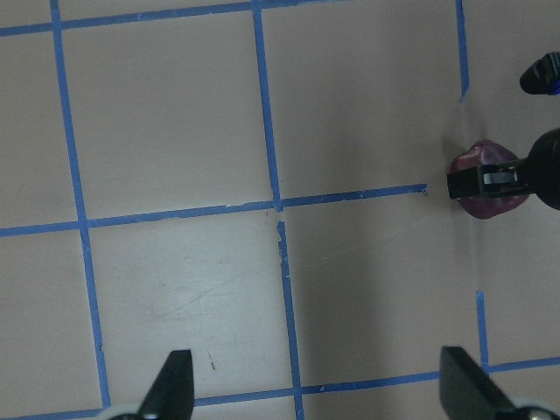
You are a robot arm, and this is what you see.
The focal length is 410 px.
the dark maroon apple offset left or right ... Right: 20.9 cm
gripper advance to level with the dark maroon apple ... 30.1 cm
